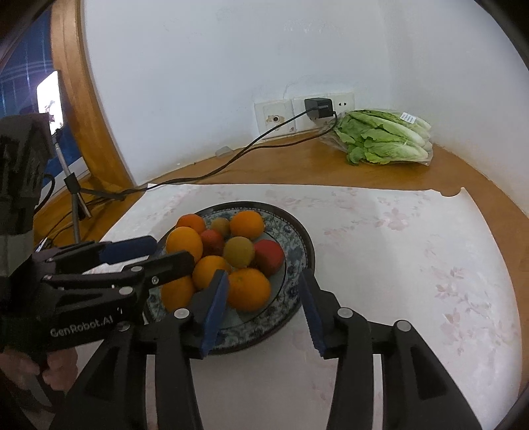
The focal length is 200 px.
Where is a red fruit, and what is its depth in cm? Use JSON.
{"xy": [268, 259], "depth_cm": 16.2}
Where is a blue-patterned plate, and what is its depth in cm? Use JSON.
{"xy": [243, 330], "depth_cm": 13.9}
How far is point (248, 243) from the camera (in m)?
0.163
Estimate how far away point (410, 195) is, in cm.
22.9
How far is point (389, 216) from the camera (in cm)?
20.8
